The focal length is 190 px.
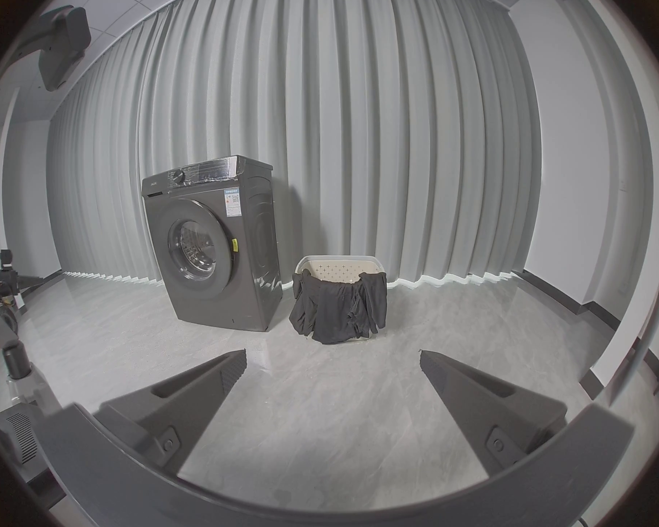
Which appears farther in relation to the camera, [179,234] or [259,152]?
[259,152]

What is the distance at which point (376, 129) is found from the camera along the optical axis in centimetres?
102.9

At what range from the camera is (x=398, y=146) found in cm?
104.2

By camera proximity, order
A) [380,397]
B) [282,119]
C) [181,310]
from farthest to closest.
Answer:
[282,119] → [181,310] → [380,397]

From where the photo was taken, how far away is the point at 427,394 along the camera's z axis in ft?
1.913

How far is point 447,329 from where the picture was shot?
0.912 metres

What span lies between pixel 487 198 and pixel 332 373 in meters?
1.616

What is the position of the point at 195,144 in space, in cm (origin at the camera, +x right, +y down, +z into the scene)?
(-96.5, -85.1, 102.4)

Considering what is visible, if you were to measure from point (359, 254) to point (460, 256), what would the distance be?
856 millimetres

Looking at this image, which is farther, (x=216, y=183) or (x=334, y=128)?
(x=334, y=128)

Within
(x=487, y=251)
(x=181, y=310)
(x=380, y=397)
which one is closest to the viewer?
(x=380, y=397)

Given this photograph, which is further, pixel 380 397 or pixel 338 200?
pixel 338 200

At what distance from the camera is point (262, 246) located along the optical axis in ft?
3.001

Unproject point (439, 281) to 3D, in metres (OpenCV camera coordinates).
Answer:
(0.884, 0.149, 1.393)

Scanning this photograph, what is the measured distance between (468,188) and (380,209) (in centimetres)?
72.4

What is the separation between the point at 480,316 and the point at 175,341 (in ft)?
5.904

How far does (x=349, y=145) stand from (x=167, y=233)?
1.163 meters

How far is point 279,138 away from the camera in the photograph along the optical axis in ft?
3.494

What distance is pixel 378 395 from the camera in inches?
24.02

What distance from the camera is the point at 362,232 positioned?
4.159 feet

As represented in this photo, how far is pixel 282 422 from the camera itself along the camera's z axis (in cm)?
51.5

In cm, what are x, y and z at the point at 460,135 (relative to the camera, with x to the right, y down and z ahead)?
(91.5, -88.6, 97.7)

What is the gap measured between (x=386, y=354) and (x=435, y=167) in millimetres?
1237
